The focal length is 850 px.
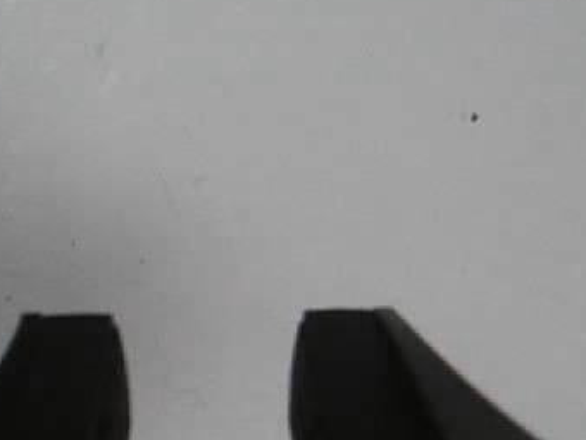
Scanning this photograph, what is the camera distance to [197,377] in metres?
0.296

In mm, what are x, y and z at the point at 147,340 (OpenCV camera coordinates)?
(-50, 42, 295)

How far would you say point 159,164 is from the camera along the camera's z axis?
0.310 m

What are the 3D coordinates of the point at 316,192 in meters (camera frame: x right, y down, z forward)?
(0.009, -0.010, 0.325)

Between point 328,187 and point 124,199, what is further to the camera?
point 328,187

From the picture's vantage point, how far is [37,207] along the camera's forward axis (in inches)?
11.57

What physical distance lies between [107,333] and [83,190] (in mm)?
210

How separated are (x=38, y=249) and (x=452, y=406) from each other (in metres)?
0.230

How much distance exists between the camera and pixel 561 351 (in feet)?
1.104

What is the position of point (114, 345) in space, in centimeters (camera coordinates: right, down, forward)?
(-2.1, 1.5, 10.0)

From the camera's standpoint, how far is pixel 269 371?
30.4 centimetres

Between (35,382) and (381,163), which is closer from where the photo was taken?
(35,382)

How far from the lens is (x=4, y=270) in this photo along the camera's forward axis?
28.6cm

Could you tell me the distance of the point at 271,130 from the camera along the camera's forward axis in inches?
12.81

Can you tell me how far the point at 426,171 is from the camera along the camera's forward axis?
0.339m

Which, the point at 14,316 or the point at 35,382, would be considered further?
the point at 14,316

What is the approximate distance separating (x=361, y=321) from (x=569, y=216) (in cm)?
26.6

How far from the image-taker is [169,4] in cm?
32.6

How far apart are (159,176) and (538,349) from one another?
6.06 inches

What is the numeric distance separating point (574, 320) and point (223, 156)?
14.6cm

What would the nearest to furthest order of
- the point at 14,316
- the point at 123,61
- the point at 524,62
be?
the point at 14,316
the point at 123,61
the point at 524,62

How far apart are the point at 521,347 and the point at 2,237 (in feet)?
0.634

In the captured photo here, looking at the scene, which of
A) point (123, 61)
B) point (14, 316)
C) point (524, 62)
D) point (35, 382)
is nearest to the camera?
point (35, 382)
